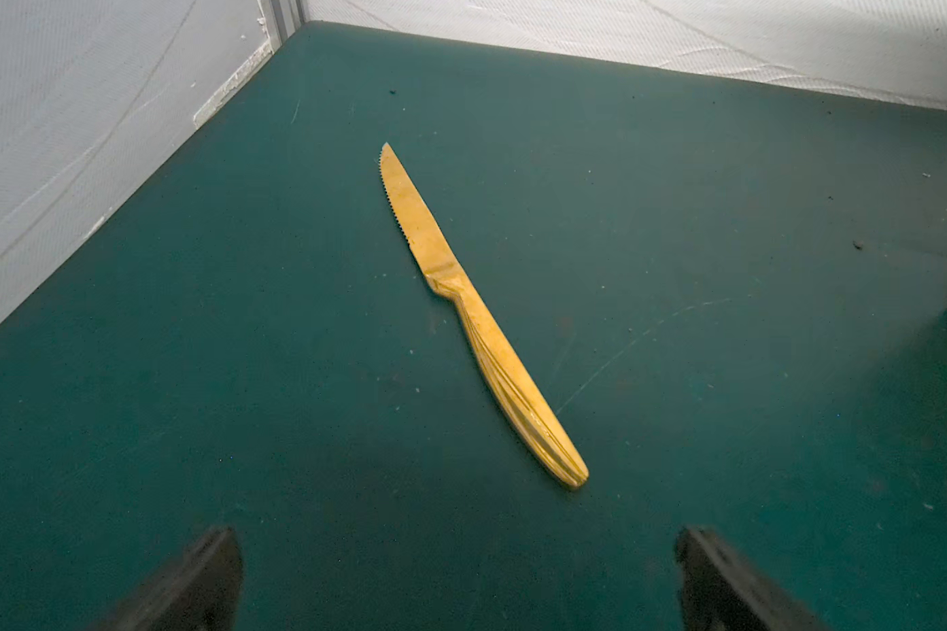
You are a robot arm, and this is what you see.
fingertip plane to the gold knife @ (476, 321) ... 4.5 inches
